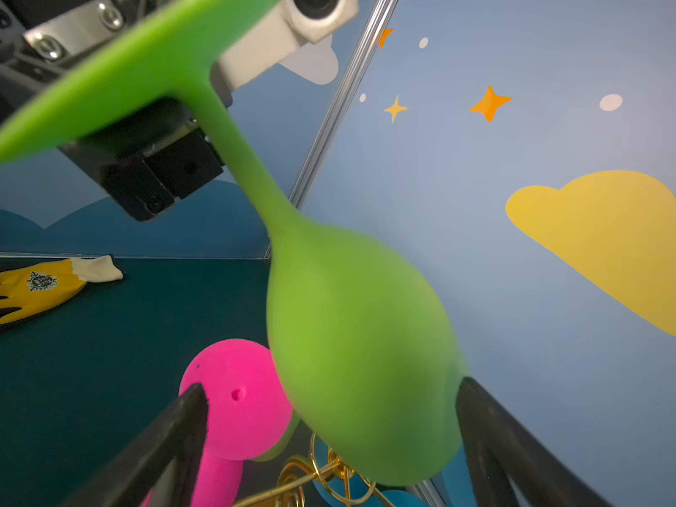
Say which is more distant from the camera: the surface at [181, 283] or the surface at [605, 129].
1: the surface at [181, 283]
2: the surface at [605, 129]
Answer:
1
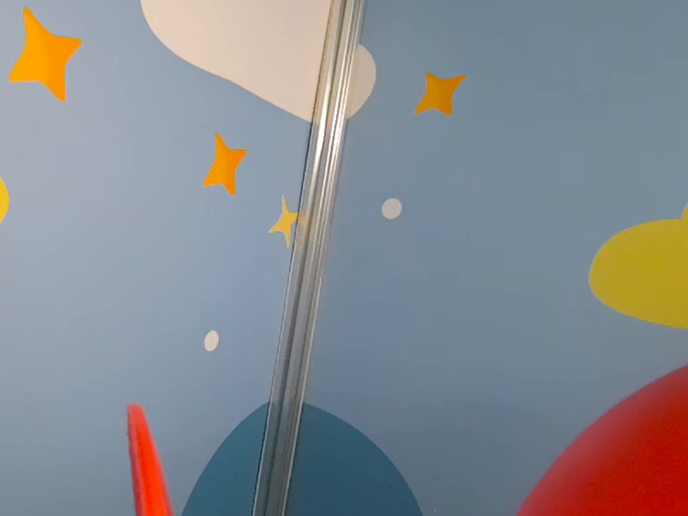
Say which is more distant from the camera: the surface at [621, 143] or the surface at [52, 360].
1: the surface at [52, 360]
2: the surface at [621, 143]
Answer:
2
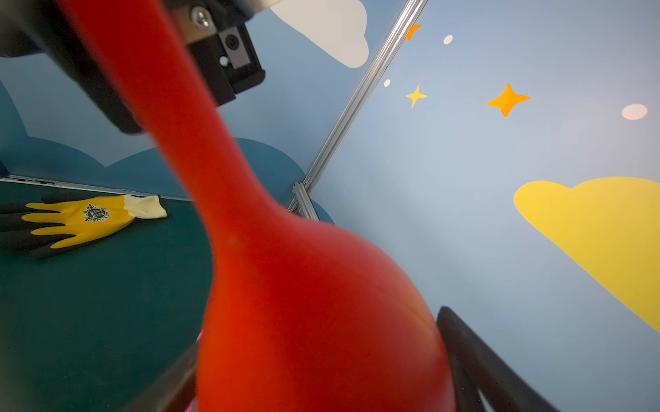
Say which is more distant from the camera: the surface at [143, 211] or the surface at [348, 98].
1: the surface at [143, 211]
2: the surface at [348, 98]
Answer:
2
